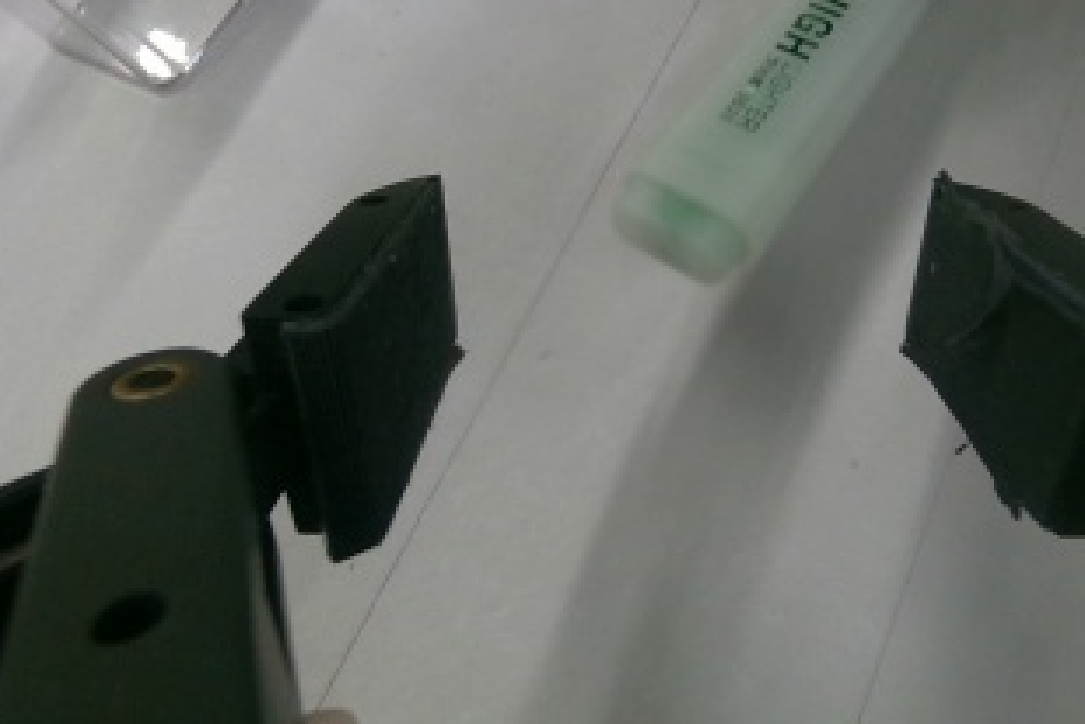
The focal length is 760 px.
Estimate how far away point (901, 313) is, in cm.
15.7
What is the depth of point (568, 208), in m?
0.179
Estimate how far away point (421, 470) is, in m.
0.163
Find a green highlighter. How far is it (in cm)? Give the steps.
Pixel: (712, 190)
Opposite edges: (761, 29), (860, 107)
Size in pixels = sqrt((860 - 761)**2 + (107 - 29)**2) = 126 px
True size ~ 2.1 cm
Depth = focal length * true size / size in pixels = 760 * 2.1 / 126 = 12.7 cm
